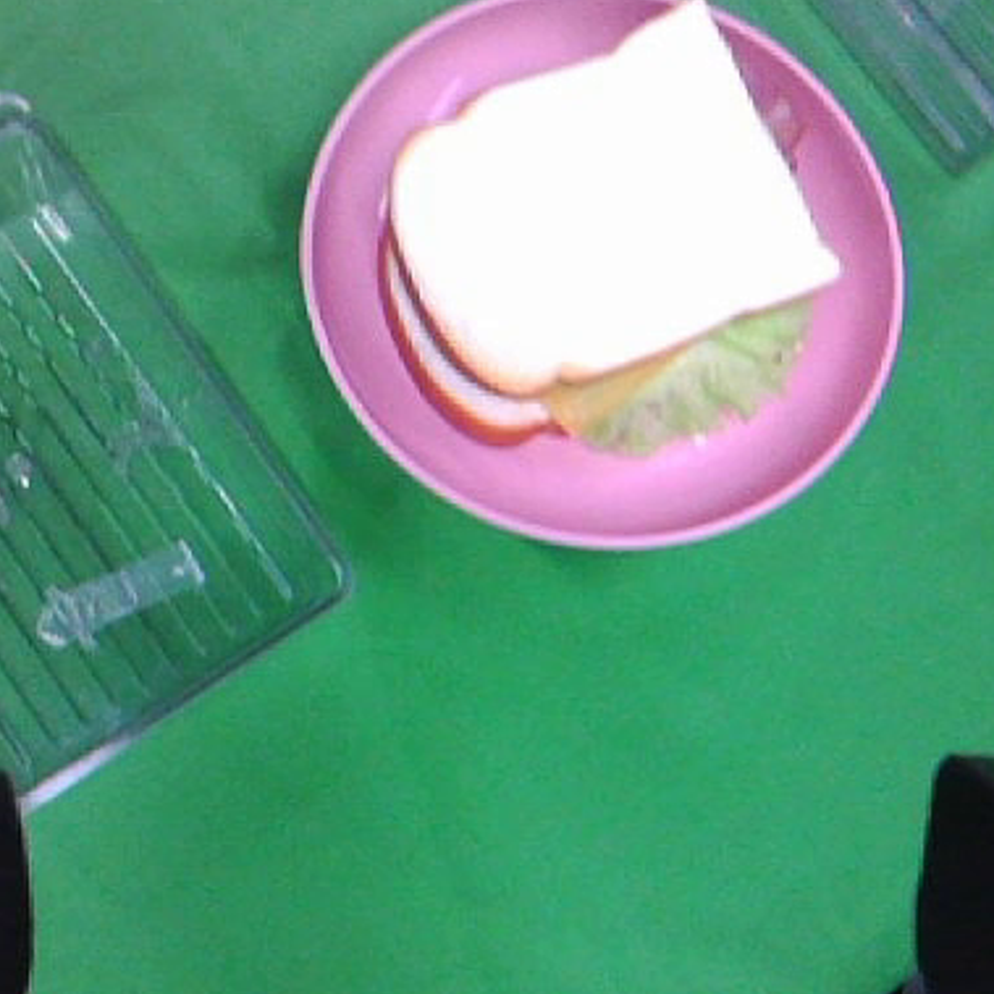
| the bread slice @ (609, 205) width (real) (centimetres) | 13.1 |
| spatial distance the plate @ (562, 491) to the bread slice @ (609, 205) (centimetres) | 9.7 |
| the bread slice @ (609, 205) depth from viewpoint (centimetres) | 42.0 |
